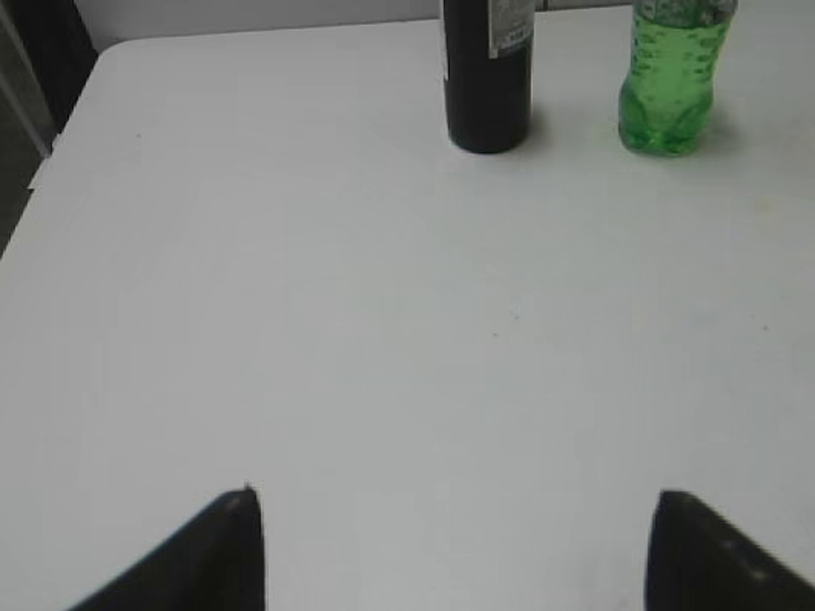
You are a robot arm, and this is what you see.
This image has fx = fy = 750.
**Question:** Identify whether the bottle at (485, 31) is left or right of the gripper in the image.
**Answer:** right

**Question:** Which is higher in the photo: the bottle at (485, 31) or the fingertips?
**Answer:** the bottle at (485, 31)

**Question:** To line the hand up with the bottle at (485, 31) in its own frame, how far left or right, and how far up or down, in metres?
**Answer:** right by 0.024, up by 0.092

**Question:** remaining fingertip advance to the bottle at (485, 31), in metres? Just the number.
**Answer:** 0.403

